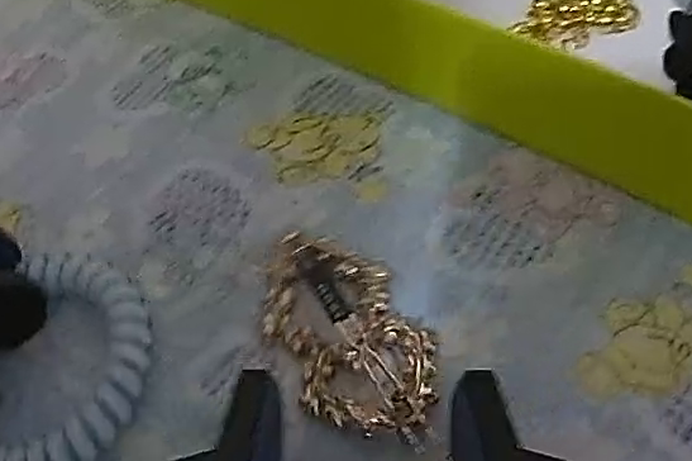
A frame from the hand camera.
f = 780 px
### What's the gold hair clip's width?
3.6 centimetres

### Can you tell how far the gold hair clip is from the camera?
14.5 centimetres

